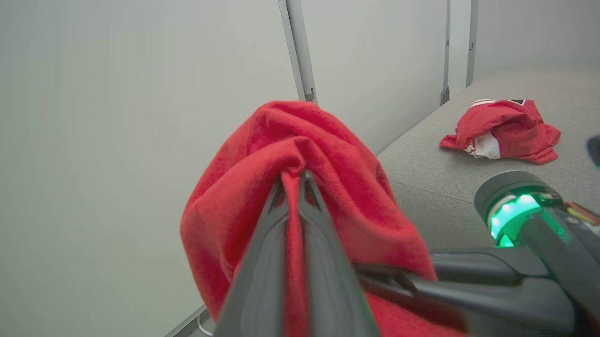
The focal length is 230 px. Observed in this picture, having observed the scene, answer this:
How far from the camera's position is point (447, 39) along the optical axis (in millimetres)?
1311

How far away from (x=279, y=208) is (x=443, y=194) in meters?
0.434

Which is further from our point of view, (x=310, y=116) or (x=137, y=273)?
(x=137, y=273)

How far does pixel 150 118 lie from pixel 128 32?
0.523 ft

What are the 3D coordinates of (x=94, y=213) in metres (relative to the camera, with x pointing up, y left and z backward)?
(-0.100, 0.395, -0.423)

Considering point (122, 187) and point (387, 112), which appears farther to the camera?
point (387, 112)

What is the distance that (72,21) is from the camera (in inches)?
13.70

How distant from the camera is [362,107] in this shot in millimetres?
916

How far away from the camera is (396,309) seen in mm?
87

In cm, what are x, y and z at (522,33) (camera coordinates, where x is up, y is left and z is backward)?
(62.3, -107.9, -104.7)

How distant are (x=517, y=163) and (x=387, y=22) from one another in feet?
2.493

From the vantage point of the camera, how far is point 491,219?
14.0 centimetres

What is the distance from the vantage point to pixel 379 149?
1.082 m

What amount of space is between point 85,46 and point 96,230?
33.7 centimetres

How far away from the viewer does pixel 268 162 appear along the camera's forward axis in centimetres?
9.5

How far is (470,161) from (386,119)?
2.137ft

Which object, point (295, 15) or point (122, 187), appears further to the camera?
point (295, 15)

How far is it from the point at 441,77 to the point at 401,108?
491 mm

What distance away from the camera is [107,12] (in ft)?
1.229

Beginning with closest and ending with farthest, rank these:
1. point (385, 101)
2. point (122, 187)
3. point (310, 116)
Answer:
1. point (310, 116)
2. point (122, 187)
3. point (385, 101)

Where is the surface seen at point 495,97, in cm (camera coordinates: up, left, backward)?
(20.3, -61.6, -70.0)

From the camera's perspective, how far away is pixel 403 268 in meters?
0.089

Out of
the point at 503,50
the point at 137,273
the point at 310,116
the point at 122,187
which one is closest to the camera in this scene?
the point at 310,116
